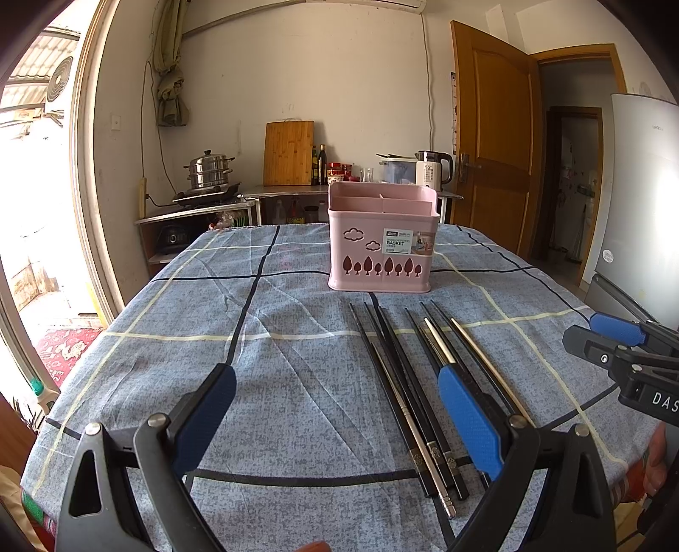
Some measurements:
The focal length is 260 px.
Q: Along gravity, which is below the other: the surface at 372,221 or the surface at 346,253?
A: The surface at 346,253
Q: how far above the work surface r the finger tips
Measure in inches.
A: 2.9 inches
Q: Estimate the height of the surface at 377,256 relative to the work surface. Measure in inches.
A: 1.8 inches
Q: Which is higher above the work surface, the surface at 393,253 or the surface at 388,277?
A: The surface at 393,253
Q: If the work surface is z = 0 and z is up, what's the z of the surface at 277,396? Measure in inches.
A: 0.0 inches
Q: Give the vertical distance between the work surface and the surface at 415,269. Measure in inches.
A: 1.1 inches
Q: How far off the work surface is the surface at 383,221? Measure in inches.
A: 3.6 inches
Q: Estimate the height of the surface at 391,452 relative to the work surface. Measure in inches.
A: 0.0 inches
